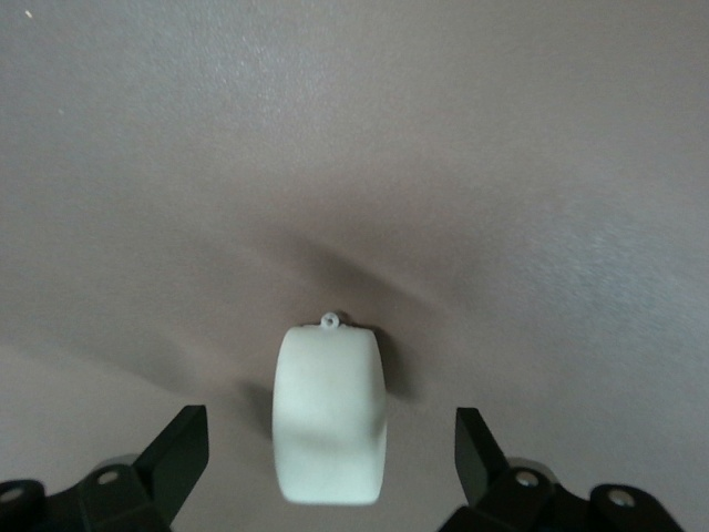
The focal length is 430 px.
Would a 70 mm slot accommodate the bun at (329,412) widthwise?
yes

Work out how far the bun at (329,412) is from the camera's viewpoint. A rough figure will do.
approximately 133 mm

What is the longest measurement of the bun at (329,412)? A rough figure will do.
approximately 64 mm

